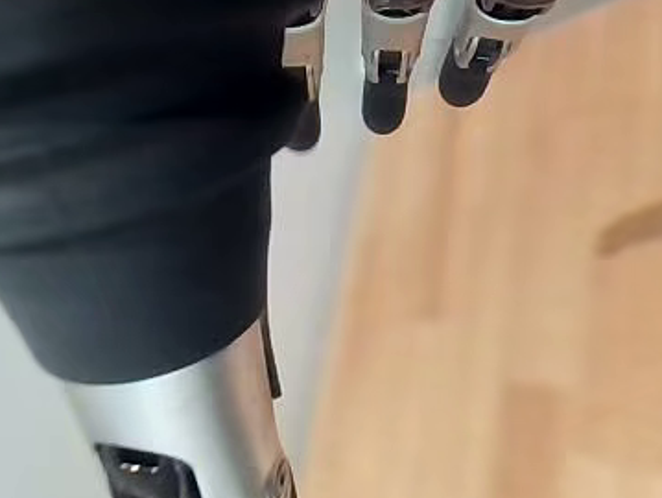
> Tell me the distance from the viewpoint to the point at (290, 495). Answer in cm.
9.8
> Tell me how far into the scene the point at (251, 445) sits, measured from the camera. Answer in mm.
87
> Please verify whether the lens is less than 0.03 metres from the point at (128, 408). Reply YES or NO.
NO
